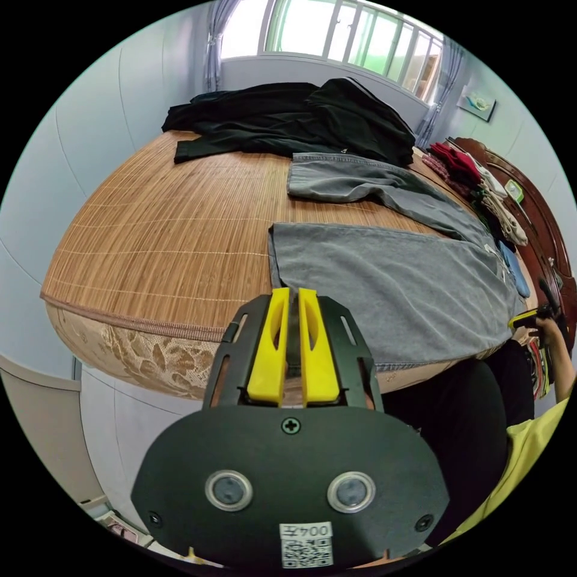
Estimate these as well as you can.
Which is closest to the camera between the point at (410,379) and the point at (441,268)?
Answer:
The point at (410,379).
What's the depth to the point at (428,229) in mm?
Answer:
420 mm.
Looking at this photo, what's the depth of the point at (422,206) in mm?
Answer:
481 mm.
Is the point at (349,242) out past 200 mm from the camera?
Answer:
Yep.
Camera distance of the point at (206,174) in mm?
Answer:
389 mm.
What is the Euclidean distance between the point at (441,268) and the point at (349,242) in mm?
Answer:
278 mm.
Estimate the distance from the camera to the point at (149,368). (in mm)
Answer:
211 mm.
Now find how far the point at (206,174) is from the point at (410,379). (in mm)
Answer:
735 mm.
